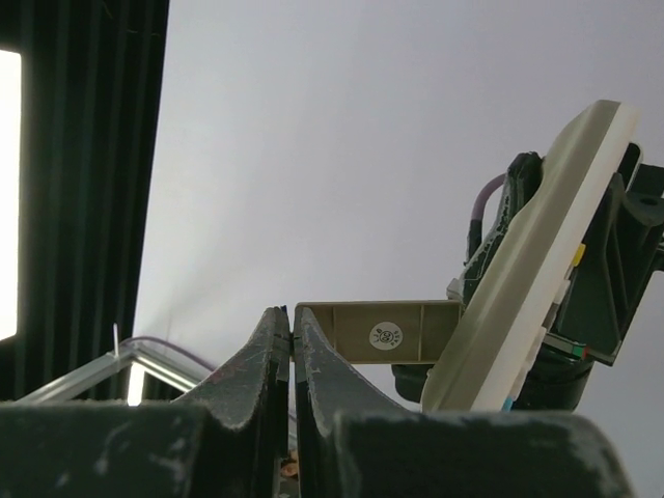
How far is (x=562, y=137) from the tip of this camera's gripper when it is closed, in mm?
115

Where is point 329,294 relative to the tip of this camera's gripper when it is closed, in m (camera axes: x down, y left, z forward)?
(0.052, -0.008, 0.589)

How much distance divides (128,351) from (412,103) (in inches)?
28.07

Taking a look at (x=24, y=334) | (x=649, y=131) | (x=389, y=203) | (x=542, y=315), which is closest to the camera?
(x=542, y=315)

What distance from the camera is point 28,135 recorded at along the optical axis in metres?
1.71

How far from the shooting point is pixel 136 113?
2257 millimetres

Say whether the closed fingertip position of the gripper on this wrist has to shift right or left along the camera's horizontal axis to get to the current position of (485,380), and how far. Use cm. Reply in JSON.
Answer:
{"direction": "right", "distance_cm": 5.3}

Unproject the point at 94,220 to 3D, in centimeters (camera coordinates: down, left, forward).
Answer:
(-14.5, 120.6, 220.2)

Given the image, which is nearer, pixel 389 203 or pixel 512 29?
pixel 512 29

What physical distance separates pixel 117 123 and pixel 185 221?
1680 millimetres

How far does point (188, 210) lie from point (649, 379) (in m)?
0.74

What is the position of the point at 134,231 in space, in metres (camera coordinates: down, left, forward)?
(-0.099, 1.144, 2.523)

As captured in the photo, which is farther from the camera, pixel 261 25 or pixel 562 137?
pixel 261 25

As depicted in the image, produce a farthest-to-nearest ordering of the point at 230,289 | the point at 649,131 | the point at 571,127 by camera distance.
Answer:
the point at 230,289 → the point at 649,131 → the point at 571,127

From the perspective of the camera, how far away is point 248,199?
2.464ft

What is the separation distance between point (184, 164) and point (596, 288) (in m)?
0.72

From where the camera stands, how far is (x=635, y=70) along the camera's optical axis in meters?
0.54

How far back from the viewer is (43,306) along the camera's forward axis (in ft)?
6.77

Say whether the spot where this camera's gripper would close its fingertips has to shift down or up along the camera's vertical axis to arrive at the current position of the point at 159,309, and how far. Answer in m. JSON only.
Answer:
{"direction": "down", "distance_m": 0.101}

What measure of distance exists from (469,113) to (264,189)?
0.33 m

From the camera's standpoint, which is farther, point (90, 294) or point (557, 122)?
point (90, 294)

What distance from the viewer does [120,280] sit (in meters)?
2.55

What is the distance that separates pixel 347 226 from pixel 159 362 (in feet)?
1.62

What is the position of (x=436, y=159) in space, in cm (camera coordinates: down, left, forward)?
(-12.4, -14.3, 63.2)

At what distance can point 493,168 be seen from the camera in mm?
610

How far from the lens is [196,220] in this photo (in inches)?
31.41

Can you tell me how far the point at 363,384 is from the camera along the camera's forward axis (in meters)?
0.08
